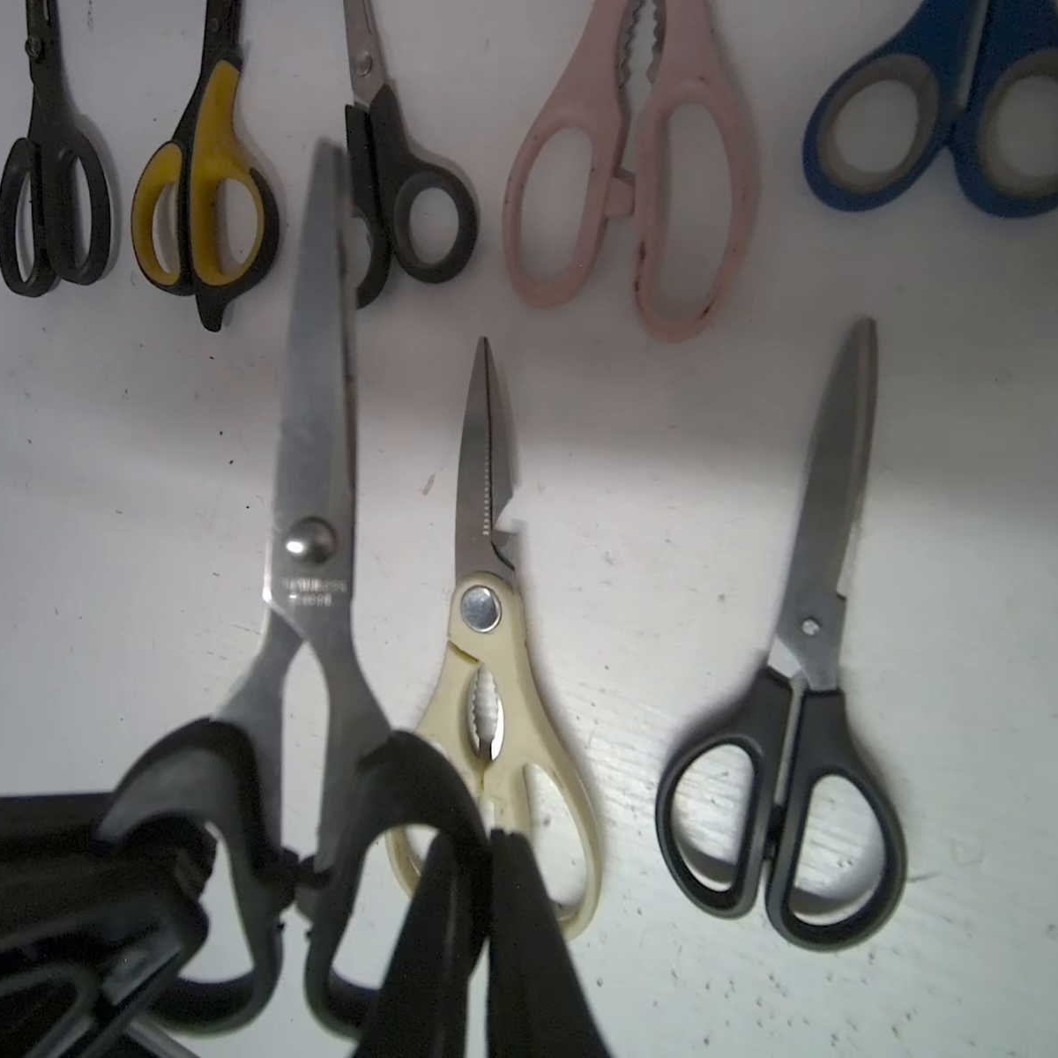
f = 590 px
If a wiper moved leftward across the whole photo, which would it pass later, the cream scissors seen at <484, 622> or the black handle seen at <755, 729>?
the cream scissors
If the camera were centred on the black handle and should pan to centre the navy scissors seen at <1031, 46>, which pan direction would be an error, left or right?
left
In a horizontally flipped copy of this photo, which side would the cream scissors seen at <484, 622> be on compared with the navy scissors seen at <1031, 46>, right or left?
right
